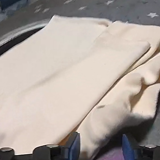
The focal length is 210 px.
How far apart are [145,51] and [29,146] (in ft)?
0.59

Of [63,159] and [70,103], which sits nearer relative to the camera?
[63,159]

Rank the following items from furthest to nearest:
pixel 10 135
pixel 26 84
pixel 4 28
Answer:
pixel 4 28 > pixel 26 84 > pixel 10 135

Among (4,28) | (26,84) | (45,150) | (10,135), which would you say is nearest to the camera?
(45,150)

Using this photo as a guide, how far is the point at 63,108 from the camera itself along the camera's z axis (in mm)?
213

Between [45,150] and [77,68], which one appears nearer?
[45,150]

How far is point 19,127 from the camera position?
20.2cm

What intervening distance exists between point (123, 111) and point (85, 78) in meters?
0.08

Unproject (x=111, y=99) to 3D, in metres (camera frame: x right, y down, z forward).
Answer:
(0.031, 0.019, 0.206)

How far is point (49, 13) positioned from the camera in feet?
1.86

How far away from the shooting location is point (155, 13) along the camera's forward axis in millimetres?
374

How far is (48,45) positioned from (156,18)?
0.669ft

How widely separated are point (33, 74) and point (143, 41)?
167 mm

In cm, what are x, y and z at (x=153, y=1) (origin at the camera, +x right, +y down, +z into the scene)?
(16.1, -17.8, 43.1)

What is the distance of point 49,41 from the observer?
39.8 cm

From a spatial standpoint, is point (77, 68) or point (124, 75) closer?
point (124, 75)

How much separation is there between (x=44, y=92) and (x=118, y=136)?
0.10 meters

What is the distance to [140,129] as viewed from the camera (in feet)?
0.61

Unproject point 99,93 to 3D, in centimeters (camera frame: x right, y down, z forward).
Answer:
(2.1, 1.4, 22.0)

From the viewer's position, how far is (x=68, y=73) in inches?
10.51

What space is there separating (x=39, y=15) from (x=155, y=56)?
1.383ft

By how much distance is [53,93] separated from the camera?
9.39 inches

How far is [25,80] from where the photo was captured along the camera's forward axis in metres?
0.31
